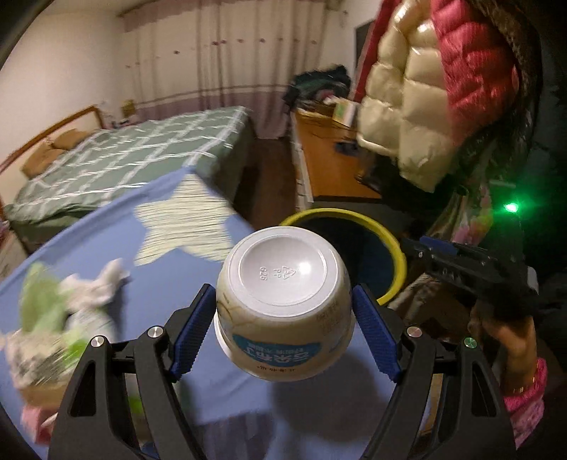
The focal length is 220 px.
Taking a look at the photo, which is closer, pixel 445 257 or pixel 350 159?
pixel 445 257

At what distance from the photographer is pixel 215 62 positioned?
80.89 inches

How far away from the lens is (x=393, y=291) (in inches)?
11.20

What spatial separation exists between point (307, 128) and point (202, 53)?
2.091m

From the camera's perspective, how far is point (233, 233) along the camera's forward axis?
1.019 ft

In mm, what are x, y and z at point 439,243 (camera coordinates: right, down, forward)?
(204, 13, 228)

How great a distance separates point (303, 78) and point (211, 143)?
1.657 metres

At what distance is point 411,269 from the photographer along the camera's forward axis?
62.6cm

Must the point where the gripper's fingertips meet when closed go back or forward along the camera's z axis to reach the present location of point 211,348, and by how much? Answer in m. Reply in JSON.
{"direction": "forward", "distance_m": 0.056}

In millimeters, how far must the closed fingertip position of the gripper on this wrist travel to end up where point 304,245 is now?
39

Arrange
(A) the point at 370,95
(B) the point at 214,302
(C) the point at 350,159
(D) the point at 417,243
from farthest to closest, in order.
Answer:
(C) the point at 350,159 → (A) the point at 370,95 → (D) the point at 417,243 → (B) the point at 214,302

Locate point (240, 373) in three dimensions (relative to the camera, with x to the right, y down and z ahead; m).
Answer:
(-0.038, 0.129, 0.170)

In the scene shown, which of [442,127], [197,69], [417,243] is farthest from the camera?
[197,69]

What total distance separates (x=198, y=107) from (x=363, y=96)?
2.613 m

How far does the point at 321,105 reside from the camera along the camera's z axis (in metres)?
1.612

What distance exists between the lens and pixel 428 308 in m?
0.487

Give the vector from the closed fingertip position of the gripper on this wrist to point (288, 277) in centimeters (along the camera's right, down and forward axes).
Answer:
(0.4, -1.5, -3.5)

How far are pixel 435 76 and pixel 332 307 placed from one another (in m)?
0.453

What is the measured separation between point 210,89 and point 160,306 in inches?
116.70

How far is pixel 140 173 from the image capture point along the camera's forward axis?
84.2cm

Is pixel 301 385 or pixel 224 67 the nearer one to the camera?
pixel 301 385

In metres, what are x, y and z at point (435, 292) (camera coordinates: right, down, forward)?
(0.402, 0.154, 0.449)

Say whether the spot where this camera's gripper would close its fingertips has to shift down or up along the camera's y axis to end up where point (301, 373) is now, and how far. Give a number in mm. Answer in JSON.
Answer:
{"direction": "down", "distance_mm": 39}

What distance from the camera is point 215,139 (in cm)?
113.0

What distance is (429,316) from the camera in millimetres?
496

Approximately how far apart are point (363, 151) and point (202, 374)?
805 mm

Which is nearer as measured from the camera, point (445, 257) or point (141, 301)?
point (445, 257)
